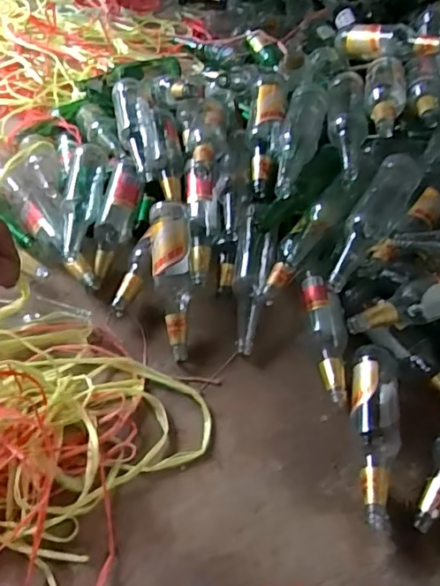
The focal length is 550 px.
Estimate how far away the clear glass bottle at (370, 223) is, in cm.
89.4
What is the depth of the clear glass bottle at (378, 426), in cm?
80.0
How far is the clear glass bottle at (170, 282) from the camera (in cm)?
91.5
